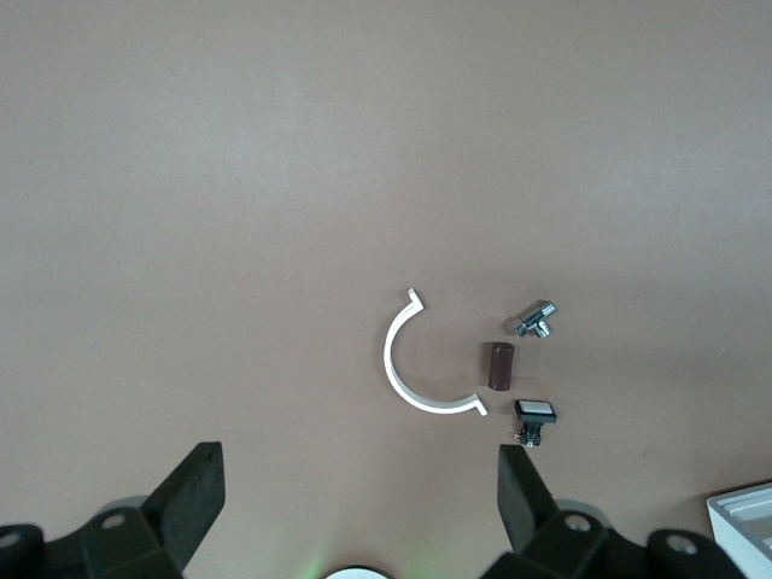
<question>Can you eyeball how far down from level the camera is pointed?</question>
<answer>about 79°</answer>
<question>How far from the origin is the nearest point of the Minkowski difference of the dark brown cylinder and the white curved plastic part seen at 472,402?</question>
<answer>about 21 mm</answer>
